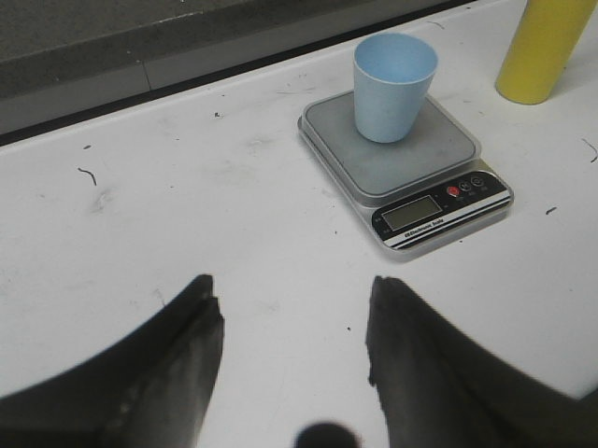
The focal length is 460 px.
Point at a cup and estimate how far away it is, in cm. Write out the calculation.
Location: (395, 64)
Edge pixels: (395, 33), (395, 141)
Size in the image = 141 - 33 = 108 px
Real size ≈ 10.0 cm
Depth = focal length × real size / size in the image = 460 × 10.0 / 108 = 42.6 cm
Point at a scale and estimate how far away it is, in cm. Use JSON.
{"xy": [422, 190], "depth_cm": 43.9}
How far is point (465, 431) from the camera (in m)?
0.07
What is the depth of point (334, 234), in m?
0.44
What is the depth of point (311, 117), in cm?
48.4
